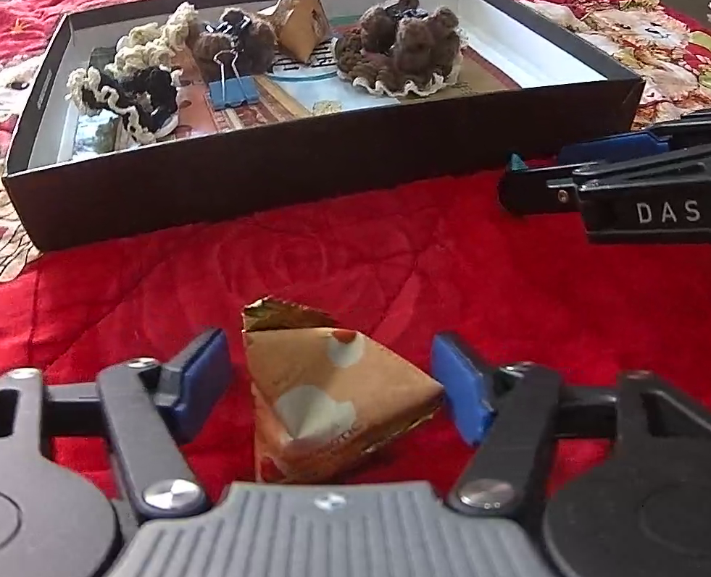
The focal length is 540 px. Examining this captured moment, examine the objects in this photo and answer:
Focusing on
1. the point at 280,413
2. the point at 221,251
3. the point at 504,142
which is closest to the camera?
the point at 280,413

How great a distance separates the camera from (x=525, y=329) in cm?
18.9

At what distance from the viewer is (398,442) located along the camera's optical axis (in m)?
0.155

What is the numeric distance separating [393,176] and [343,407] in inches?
5.35

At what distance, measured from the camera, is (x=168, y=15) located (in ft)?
1.100

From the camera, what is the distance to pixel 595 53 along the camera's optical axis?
11.20 inches

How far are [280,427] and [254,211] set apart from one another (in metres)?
0.125

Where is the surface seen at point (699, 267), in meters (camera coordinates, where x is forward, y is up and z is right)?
(0.209, 0.004, 0.156)

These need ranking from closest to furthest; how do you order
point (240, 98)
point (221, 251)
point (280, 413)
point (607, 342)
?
point (280, 413) → point (607, 342) → point (221, 251) → point (240, 98)

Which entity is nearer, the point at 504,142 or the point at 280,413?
the point at 280,413

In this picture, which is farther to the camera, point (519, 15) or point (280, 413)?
point (519, 15)

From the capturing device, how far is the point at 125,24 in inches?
12.86

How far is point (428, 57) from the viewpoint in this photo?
11.04 inches

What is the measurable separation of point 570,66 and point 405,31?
119mm

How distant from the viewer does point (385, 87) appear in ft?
0.949

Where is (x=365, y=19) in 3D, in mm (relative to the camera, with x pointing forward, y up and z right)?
(283, 154, 7)

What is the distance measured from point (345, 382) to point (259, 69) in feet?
0.790

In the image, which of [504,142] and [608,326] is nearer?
[608,326]

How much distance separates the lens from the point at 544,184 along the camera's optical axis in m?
0.208

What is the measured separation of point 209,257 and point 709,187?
6.97 inches

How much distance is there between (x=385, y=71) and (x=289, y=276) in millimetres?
148

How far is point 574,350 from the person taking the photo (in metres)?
0.182

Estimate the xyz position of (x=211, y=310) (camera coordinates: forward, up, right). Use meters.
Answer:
(0.189, -0.008, -0.051)
